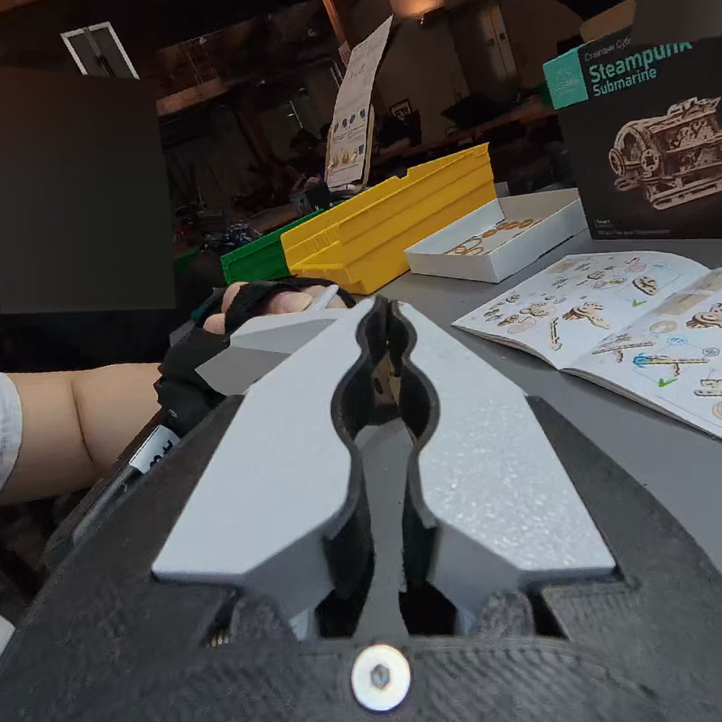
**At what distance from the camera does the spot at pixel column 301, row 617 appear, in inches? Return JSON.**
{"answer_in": 8.9}

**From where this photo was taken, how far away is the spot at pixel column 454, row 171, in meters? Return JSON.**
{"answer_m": 0.667}

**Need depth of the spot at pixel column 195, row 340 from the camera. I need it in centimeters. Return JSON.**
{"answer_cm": 21.7}

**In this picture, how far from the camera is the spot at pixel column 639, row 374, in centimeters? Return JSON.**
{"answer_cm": 26.1}

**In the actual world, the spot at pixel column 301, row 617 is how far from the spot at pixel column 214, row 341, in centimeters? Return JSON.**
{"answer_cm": 12.9}

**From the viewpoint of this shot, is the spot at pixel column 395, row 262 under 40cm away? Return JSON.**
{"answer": false}

